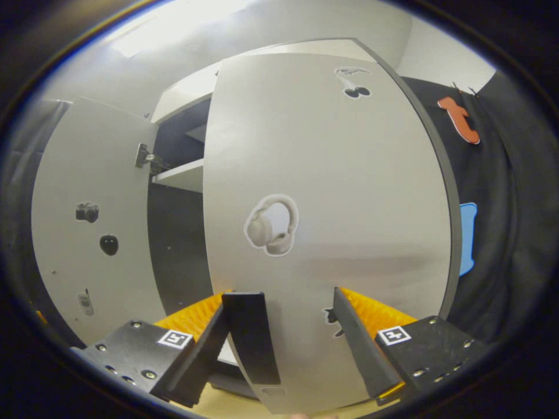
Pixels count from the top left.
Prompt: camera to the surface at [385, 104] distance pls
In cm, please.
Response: 15.0 cm

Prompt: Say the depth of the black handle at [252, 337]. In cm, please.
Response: 11.6 cm

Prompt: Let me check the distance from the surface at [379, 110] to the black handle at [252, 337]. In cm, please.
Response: 27.2 cm

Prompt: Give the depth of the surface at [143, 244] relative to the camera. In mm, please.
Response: 274 mm

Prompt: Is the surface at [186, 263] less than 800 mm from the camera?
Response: yes

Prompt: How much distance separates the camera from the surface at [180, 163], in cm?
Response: 39.6 cm

